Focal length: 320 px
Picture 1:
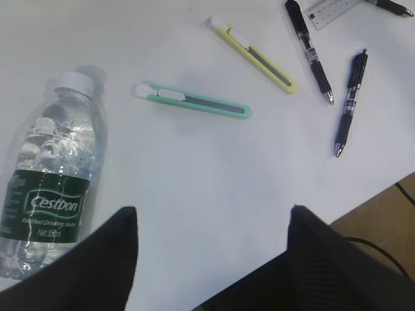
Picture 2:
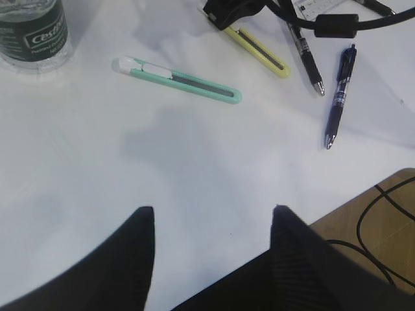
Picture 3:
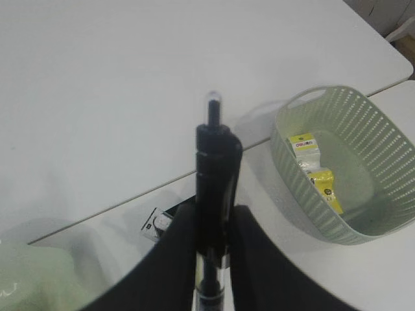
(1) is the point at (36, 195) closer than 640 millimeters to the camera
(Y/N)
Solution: Y
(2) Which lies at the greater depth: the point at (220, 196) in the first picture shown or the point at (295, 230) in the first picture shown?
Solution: the point at (220, 196) in the first picture shown
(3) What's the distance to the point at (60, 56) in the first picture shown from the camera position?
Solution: about 334 millimeters
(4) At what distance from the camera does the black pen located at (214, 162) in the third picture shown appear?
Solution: about 103 millimeters
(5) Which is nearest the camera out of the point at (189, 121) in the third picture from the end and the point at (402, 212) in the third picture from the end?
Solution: the point at (189, 121) in the third picture from the end
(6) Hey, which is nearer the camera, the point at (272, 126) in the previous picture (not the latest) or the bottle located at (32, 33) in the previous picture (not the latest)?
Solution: the bottle located at (32, 33) in the previous picture (not the latest)
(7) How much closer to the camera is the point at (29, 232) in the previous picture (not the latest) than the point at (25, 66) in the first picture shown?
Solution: 68 millimeters
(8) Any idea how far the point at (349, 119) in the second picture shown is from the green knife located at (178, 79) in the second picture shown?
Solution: about 208 millimeters
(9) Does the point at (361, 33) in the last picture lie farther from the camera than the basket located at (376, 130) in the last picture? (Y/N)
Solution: Y
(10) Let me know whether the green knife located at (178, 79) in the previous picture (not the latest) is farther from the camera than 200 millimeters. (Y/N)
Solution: Y
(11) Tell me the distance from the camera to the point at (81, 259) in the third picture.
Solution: about 425 millimeters
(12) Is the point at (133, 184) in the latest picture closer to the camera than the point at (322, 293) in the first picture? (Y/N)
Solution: N
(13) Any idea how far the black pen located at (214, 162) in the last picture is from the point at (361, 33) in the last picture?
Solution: about 709 millimeters
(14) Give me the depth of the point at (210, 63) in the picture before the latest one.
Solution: about 344 millimeters
